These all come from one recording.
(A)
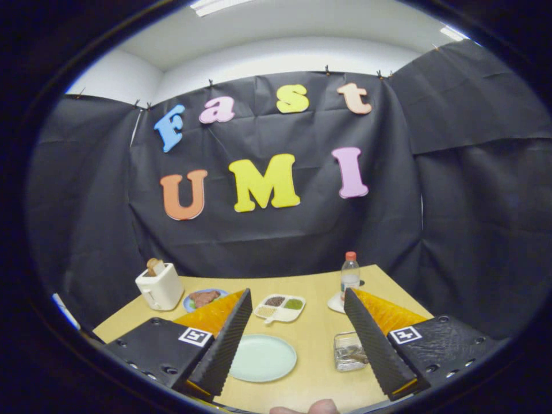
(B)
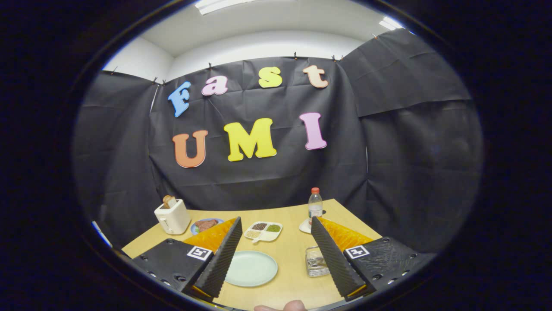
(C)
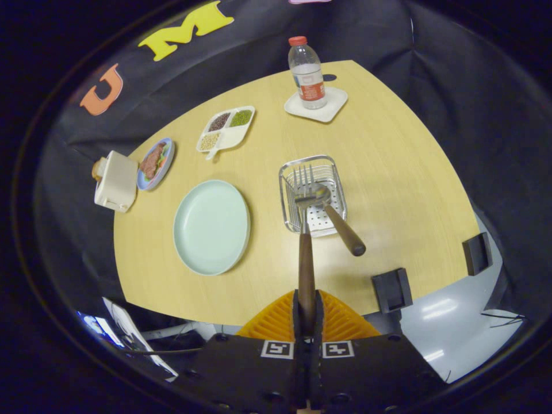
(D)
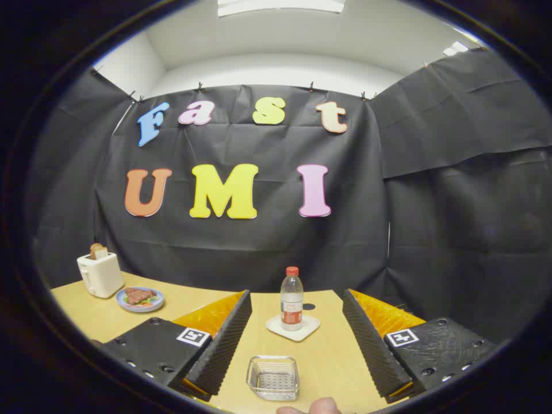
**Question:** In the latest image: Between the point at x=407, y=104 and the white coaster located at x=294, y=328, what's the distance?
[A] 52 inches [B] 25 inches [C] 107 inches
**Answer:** [A] 52 inches

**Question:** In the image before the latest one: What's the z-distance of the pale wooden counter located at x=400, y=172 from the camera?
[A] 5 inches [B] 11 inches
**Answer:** [B] 11 inches

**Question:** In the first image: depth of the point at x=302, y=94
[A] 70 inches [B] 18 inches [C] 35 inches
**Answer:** [C] 35 inches

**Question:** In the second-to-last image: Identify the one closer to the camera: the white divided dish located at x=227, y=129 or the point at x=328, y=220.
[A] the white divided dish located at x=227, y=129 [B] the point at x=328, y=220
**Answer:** [B] the point at x=328, y=220

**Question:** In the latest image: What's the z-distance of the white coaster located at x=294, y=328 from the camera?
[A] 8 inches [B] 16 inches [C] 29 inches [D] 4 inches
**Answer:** [B] 16 inches

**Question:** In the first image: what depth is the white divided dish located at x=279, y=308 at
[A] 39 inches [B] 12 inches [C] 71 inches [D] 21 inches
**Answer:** [D] 21 inches

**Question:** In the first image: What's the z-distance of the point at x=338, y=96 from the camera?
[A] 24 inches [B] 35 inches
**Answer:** [B] 35 inches

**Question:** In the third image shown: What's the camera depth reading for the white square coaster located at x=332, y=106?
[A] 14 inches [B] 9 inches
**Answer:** [A] 14 inches

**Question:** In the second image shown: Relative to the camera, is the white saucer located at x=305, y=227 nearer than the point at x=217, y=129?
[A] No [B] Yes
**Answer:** [B] Yes

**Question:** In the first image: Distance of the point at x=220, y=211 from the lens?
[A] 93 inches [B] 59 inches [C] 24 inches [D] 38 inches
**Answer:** [D] 38 inches

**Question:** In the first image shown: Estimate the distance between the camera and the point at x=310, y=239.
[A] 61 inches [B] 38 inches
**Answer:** [B] 38 inches

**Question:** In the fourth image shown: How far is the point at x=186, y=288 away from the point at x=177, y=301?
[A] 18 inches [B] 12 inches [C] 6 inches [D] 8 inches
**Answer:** [C] 6 inches

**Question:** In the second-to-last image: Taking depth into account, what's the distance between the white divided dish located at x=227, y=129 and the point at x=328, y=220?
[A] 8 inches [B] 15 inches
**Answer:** [B] 15 inches

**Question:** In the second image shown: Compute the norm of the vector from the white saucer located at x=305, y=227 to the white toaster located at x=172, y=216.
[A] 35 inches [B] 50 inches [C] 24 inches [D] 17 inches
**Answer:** [C] 24 inches

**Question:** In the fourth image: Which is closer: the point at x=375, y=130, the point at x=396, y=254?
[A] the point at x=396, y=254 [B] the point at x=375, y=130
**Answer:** [A] the point at x=396, y=254

